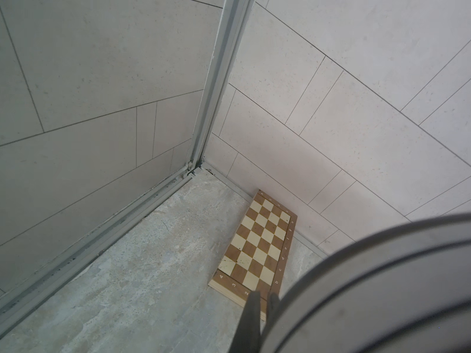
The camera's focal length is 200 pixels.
the chessboard at column 250, row 269 width (real) - 12.1cm.
the chessboard at column 250, row 269 longest visible dimension - 23.6cm.
depth reading for the chessboard at column 250, row 269 - 36.5cm.
